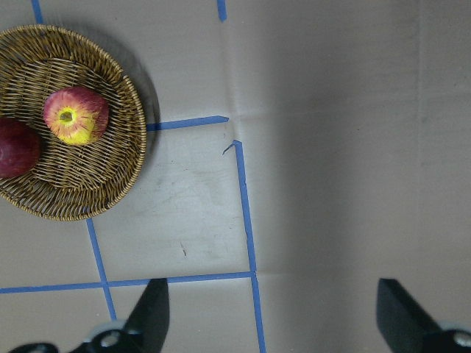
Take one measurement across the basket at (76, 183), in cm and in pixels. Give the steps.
Real span ≈ 24.3 cm
Edge pixels: (73, 31), (73, 220)
Span in pixels = 220 - 31 = 189 px
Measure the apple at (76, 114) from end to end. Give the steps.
Real span ≈ 6.8 cm
Edge pixels: (76, 87), (76, 144)
Span in pixels = 144 - 87 = 57 px
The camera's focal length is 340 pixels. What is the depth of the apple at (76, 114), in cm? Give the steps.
Depth = focal length · real span / span in pixels = 340 · 6.8 / 57 = 40.6 cm
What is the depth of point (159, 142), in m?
0.472
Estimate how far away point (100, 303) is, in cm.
55.1
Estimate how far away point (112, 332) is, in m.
0.107
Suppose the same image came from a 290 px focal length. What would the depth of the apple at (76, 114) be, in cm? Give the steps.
Depth = focal length · real span / span in pixels = 290 · 6.8 / 57 = 34.6 cm
